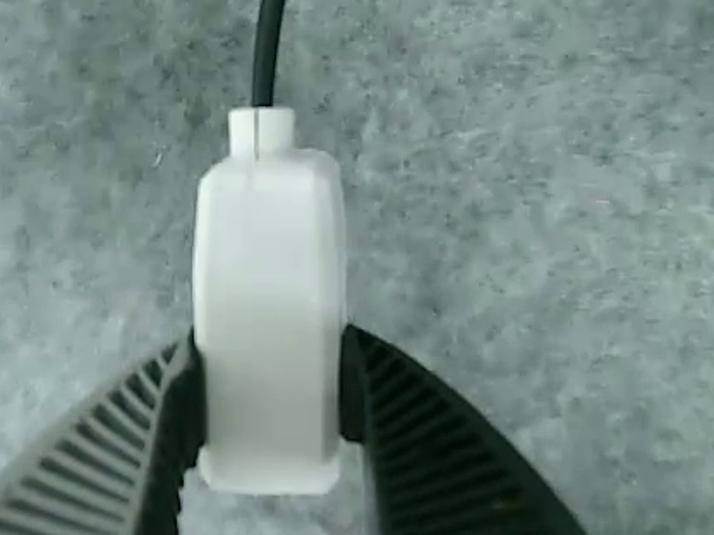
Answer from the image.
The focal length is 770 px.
Prompt: Where along the depth axis is the socket at [268, 273], counting from the camera?
1. 5 inches
2. 2 inches
Response: 1

Prompt: Roughly how far is the spot at [43, 93] from the spot at [400, 431] in the actual scene?
1. 10 inches
2. 3 inches
3. 5 inches
Response: 3

Prompt: Quick sanity check: the spot at [416, 268] more than 3 inches out from the camera?
1. No
2. Yes
Response: 2

